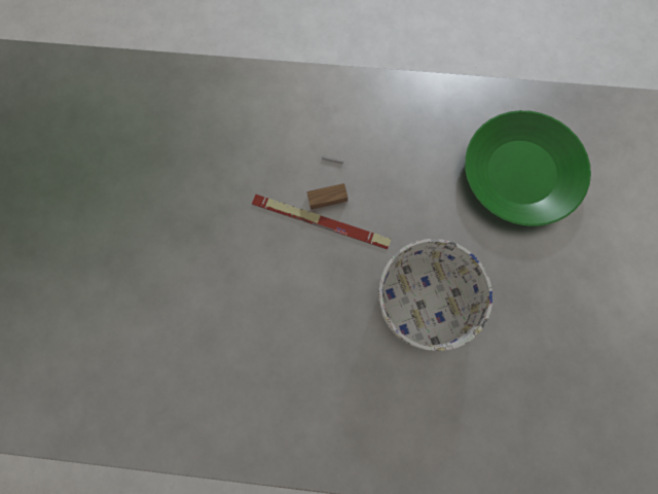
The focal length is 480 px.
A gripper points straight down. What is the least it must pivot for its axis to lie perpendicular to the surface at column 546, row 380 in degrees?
about 0 deg

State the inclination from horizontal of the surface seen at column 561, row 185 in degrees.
about 25 deg

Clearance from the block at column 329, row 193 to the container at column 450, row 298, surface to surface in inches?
about 4.4 in

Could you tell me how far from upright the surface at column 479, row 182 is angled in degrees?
about 58 deg

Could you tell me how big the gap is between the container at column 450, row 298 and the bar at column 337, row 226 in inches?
about 1.0 in

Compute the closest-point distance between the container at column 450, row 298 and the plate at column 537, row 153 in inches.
about 3.2 in

